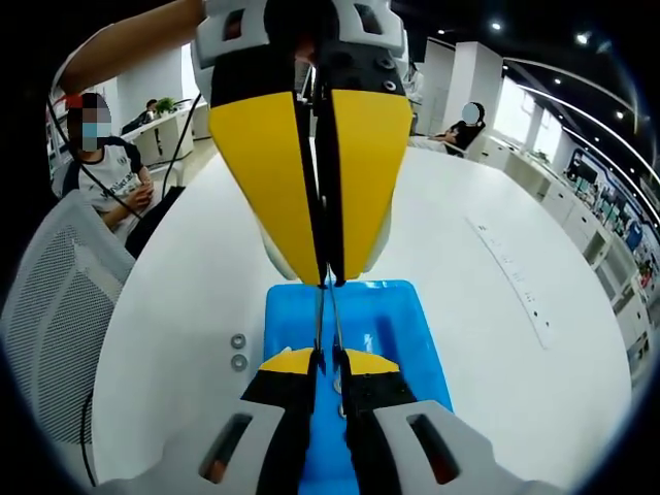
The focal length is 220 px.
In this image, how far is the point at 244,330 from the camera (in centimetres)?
18.9

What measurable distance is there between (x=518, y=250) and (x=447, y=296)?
25.8cm

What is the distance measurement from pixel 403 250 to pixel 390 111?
26.4cm

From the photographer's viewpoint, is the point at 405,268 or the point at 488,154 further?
the point at 488,154

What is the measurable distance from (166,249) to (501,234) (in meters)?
0.604

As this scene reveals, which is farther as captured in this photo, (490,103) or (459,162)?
(490,103)

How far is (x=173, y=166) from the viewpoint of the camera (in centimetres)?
80.9

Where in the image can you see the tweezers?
(334, 309)

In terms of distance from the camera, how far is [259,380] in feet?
0.239

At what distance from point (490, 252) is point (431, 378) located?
289mm

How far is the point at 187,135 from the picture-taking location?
2515 mm

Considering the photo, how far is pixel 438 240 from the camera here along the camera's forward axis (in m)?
0.315

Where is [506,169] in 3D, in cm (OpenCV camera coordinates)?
(231.7, -109.8, 205.1)

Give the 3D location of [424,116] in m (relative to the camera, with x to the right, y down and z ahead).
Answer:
(1.829, -2.705, 3.439)

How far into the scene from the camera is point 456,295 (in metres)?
0.240

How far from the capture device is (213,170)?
0.442 meters

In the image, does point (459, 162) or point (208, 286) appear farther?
point (459, 162)

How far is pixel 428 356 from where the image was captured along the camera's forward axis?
0.137 meters
